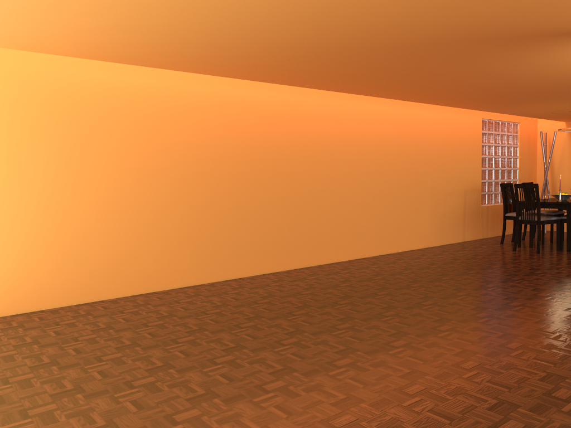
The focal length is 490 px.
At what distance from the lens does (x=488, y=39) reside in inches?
118

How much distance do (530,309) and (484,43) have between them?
1.76 metres

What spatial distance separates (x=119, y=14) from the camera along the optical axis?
241 centimetres

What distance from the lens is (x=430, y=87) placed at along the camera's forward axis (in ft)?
14.9

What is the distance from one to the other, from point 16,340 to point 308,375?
1765mm

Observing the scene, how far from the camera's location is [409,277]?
4.45 metres

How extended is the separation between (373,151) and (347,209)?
30.6 inches

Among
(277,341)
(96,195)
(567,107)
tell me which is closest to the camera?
(277,341)

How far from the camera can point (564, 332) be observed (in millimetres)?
2791

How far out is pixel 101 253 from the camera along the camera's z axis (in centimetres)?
378

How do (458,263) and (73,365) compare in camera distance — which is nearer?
(73,365)

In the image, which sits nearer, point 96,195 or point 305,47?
point 305,47

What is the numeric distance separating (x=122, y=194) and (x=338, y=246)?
241 cm

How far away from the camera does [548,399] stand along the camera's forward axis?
1968 millimetres

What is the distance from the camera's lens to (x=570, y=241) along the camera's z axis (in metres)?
5.69

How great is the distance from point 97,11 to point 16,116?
1426 millimetres

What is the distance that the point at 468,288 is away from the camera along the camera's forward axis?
394cm

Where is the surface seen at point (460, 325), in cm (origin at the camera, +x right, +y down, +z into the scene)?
(105, 67, 297)

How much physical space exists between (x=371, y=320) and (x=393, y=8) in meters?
1.82

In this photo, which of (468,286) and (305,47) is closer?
(305,47)

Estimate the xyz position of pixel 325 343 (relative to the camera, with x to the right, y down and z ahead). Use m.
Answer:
(0.22, 0.71, 2.69)

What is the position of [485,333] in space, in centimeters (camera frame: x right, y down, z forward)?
(114, 68, 281)

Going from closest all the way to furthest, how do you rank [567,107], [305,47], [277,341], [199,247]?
[277,341] → [305,47] → [199,247] → [567,107]
